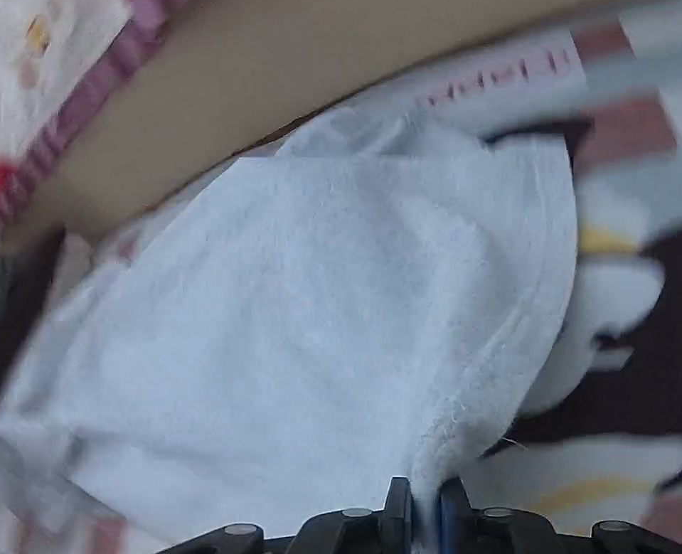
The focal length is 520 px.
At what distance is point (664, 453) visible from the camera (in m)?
0.166

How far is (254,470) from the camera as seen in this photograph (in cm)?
23.0

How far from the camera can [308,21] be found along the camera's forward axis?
0.487 meters

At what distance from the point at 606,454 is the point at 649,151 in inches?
7.14

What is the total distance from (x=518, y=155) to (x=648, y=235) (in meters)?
0.081

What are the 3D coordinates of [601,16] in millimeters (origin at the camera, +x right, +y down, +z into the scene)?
(214, -243, 388)

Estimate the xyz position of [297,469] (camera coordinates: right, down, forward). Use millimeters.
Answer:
(-20, 81, 215)

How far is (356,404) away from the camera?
211mm

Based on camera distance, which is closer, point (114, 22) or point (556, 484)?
point (556, 484)

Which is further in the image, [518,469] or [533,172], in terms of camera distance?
[533,172]

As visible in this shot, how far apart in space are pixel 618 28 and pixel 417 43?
194mm

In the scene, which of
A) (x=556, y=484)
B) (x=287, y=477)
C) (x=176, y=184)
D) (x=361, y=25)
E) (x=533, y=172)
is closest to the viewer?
(x=556, y=484)

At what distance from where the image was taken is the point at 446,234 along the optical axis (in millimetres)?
235

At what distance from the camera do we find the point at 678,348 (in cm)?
18.7

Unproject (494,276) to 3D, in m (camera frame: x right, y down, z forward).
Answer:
(0.062, -0.001, 0.210)

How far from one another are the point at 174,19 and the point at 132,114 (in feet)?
0.488

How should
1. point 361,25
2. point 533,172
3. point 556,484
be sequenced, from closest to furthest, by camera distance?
point 556,484
point 533,172
point 361,25

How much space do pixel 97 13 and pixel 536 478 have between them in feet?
1.967

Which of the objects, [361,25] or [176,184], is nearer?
[361,25]

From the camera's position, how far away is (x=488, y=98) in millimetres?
387

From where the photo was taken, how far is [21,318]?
608mm

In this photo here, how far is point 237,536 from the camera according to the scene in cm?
8.1

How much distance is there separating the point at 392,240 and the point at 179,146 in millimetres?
472
